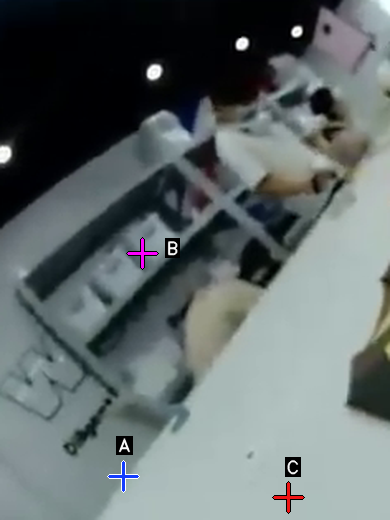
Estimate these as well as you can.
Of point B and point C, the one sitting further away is point B.
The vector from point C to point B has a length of 2.21m.
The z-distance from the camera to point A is 2.19m.
